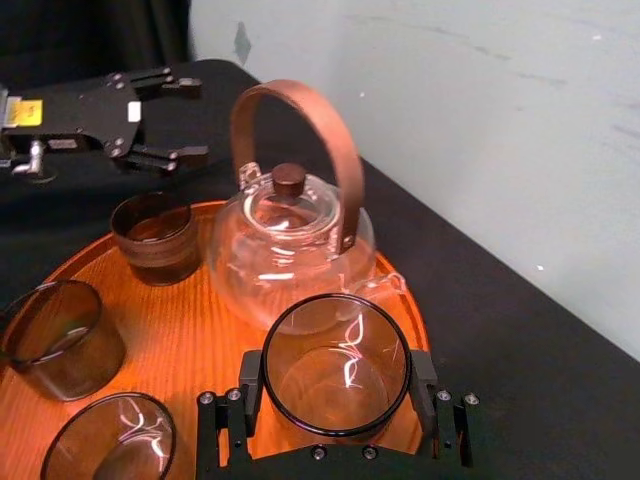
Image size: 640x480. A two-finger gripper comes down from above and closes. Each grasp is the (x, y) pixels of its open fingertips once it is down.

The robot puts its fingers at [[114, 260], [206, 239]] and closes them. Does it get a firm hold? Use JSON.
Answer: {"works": true}

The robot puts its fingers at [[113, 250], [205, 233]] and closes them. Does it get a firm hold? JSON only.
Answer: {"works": true}

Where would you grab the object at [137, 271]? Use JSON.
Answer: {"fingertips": [[107, 253], [207, 226]]}

